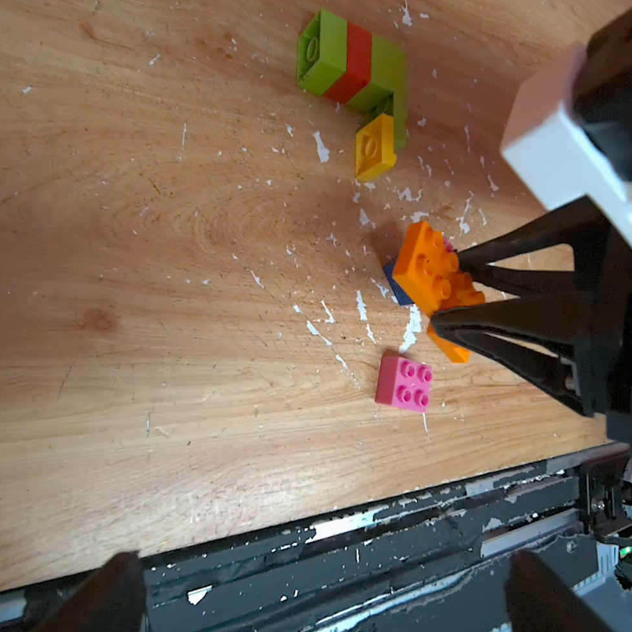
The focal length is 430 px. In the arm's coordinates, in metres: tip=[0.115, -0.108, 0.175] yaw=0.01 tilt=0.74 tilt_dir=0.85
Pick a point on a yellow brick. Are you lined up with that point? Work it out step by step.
Yellow brick: at (373, 149)
Where the gripper would land if lowered straight down: (164, 445)
Gap right in the image ≈ 0.130 m
Gap up in the image ≈ 0.177 m
Image right, in the arm's axes = (cos(yaw), sin(yaw)) = (cos(0.01), sin(0.01)) = (1.000, 0.010)
Image up, in the arm's axes = (-sin(yaw), cos(yaw)) = (-0.010, 1.000)
Move = gap right × image right + gap up × image up = 0.130 × (1.000, 0.010) + 0.177 × (-0.010, 1.000) = (0.128, 0.178) m
New position = tip + move = (0.115, -0.108) + (0.128, 0.178) = (0.243, 0.070) m
Distance to move = √(0.128² + 0.178²) = 0.219 m
Lined up (within 0.02 m)? 0.219 ≥ 0.02, so no
